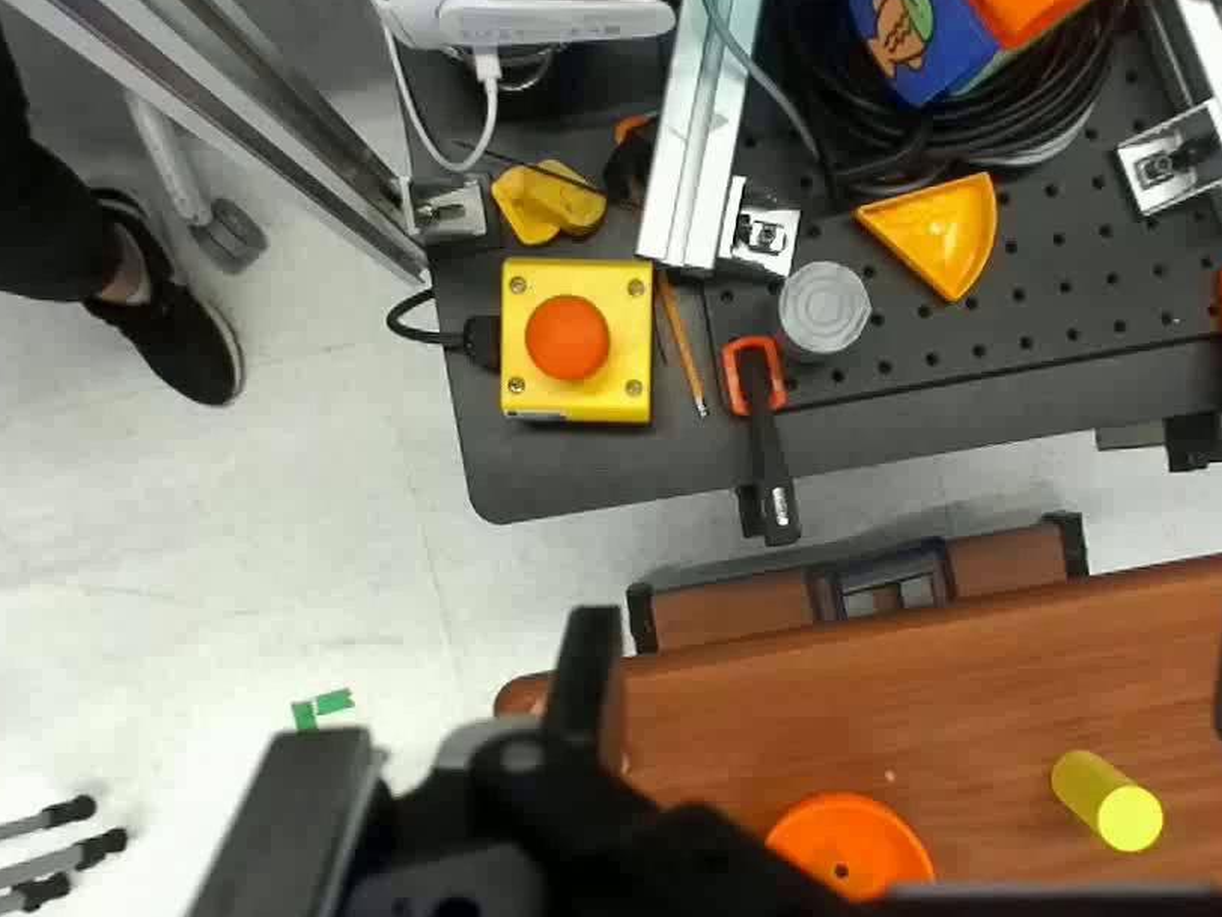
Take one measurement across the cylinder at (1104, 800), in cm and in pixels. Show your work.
Actual size ≈ 6.2 cm
Endpoints: (1054, 765), (1158, 839)
Size in the image = √((1158 - 1054)² + (839 - 765)²) = 128 px
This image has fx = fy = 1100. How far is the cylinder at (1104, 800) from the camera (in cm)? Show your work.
Distance = focal length × actual size / size in the image = 1100 × 6.2 / 128 = 53.3 cm
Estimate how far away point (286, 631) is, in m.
1.362
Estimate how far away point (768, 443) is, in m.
0.568
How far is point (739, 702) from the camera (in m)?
0.555
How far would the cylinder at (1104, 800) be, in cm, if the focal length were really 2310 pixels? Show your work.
Distance = focal length × actual size / size in the image = 2310 × 6.2 / 128 = 111.9 cm
